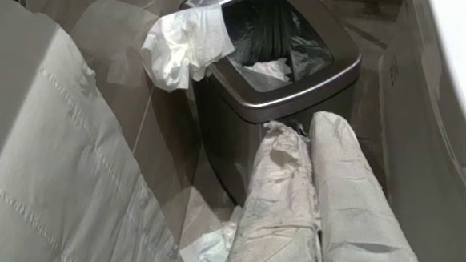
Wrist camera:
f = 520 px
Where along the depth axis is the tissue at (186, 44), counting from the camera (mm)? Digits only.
630
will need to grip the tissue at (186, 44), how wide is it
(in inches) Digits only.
4.1
